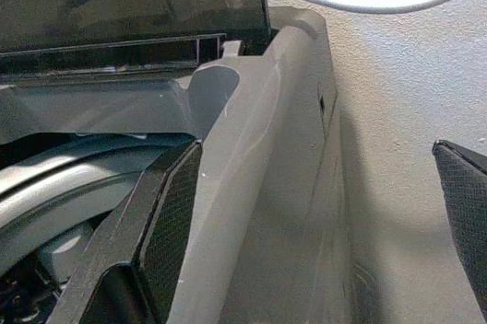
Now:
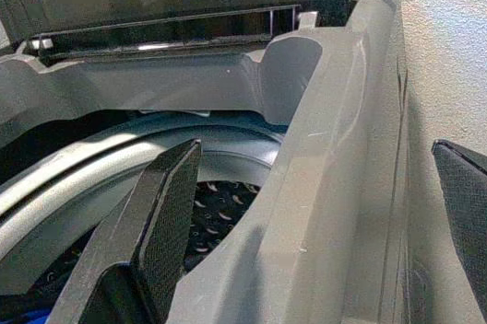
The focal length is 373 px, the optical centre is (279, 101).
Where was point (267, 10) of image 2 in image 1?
[193, 39]
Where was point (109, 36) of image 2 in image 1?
[42, 60]
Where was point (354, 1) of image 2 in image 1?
[276, 30]
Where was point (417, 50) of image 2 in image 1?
[349, 69]
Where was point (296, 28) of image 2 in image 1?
[220, 57]
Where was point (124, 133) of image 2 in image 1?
[61, 155]
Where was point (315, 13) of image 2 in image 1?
[239, 42]
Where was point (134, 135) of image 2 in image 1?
[71, 158]
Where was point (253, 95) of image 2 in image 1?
[186, 118]
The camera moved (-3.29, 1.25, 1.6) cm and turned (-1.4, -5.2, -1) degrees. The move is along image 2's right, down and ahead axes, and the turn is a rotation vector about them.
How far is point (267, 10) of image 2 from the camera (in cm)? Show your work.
Match in image 1: (193, 39)
Lens distortion: small
Corrected for the turn = (193, 39) rotated by (1.4, 5.2, 1) degrees = (229, 30)
Parallax in x = 229 − 267 = -38 px
Pixels from centre = 229 − 279 = -50 px
Depth = (focal length × move right − pixels from centre × move ahead) ÷ parallax = (373 × (-3.29) − (-50) × 1.6) ÷ (-38) = (-1227.17 − (-80)) ÷ (-38) = -1147.17 ÷ (-38) = 30.2 cm
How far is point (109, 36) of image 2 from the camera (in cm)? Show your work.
Match in image 1: (42, 60)
Lens distortion: small
Corrected for the turn = (42, 60) rotated by (1.4, 5.2, 1) degrees = (87, 49)
Parallax in x = 87 − 109 = -22 px
Pixels from centre = 87 − 279 = -192 px
Depth = (focal length × move right − pixels from centre × move ahead) ÷ parallax = (373 × (-3.29) − (-192) × 1.6) ÷ (-22) = (-1227.17 − (-307.2)) ÷ (-22) = -919.97 ÷ (-22) = 41.8 cm
